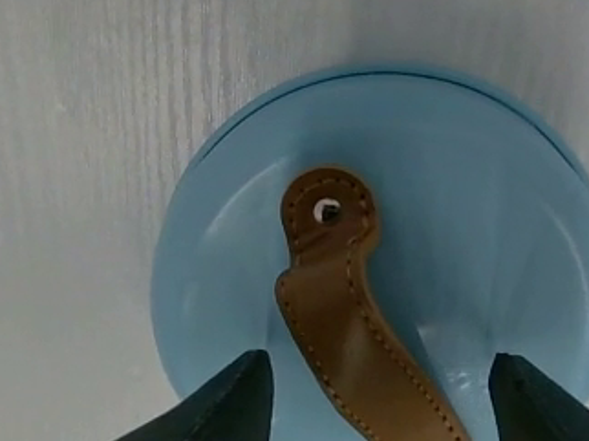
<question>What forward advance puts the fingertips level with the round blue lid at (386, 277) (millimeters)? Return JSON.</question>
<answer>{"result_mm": 14}</answer>
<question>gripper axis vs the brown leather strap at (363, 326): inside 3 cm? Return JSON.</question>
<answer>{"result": true}</answer>
